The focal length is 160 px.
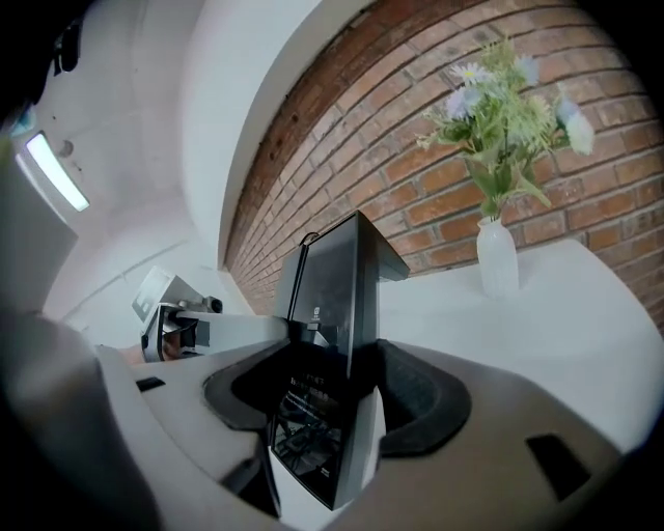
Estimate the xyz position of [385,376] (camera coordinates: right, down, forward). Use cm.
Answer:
(3.0, 6.5, 7.6)

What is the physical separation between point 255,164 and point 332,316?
2.760ft

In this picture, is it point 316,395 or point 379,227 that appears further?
point 379,227

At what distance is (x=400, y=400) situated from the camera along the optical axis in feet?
0.199

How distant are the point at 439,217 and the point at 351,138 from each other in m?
0.304

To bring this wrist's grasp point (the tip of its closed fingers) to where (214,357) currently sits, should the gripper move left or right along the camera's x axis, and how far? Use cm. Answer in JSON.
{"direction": "left", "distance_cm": 5.2}

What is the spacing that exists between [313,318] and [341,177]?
1.435ft

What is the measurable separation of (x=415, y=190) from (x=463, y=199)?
4.29 inches

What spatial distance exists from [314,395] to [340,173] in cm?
48.7

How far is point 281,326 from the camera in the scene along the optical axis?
10.9 centimetres

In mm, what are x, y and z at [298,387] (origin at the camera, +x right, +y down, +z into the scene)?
(-24, 87, 92)

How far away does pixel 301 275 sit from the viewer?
0.122 meters

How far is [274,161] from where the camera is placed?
564 millimetres

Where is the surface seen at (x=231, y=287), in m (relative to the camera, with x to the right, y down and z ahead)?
(-1.642, 0.394, 2.272)

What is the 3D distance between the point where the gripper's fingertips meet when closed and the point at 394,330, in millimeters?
229

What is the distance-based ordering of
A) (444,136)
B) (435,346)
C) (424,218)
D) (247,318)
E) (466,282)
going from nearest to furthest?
1. (247,318)
2. (444,136)
3. (435,346)
4. (466,282)
5. (424,218)

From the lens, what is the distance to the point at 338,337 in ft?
0.283

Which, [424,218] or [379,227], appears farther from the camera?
[379,227]

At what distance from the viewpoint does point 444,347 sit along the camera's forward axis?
0.605 ft

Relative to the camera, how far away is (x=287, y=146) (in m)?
0.488

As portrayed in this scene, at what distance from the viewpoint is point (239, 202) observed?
3.047ft

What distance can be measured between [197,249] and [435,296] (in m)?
3.011

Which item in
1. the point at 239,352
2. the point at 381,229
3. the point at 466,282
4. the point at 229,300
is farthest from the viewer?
the point at 229,300

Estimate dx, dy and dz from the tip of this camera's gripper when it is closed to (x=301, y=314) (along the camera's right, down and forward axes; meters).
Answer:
(-0.016, -0.016, 0.003)

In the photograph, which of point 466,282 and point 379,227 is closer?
point 466,282

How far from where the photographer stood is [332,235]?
116 mm

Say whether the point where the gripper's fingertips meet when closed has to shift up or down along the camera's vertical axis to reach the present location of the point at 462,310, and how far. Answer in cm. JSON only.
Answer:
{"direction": "down", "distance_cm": 2.9}
